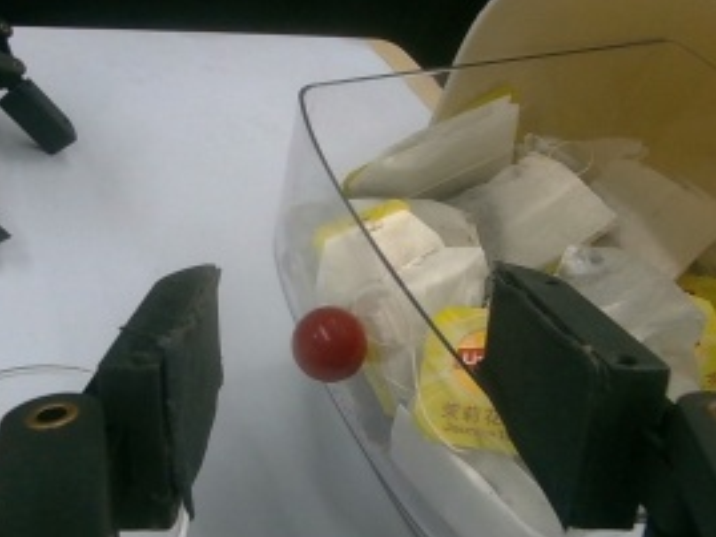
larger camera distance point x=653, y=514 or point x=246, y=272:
point x=246, y=272
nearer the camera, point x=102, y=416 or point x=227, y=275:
point x=102, y=416
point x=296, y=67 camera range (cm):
47.3
